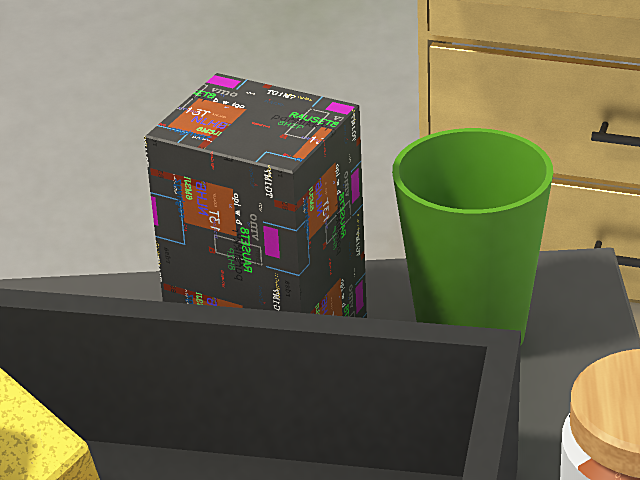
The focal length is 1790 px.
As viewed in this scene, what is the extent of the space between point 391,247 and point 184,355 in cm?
161.1

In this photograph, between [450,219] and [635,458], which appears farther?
[450,219]

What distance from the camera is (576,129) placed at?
2.120 metres

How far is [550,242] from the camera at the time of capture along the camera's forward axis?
2221 millimetres

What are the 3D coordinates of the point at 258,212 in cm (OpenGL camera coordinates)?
(-2.6, 1.2, -76.2)

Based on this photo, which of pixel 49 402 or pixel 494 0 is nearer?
pixel 49 402

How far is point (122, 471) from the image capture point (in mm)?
787

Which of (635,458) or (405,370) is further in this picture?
(405,370)

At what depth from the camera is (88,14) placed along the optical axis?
2.967 metres

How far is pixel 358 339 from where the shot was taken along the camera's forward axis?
74.3 centimetres

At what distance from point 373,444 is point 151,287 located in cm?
18.2

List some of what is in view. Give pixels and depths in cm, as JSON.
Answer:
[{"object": "box", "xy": [259, 200], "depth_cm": 75.9}]

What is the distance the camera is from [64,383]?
2.586ft

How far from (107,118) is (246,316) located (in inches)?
77.09

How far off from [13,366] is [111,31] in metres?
2.171

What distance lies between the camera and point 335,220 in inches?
31.16

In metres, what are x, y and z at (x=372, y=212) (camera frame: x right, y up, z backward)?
(0.071, 0.037, -2.441)

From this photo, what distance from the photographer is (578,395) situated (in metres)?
0.640
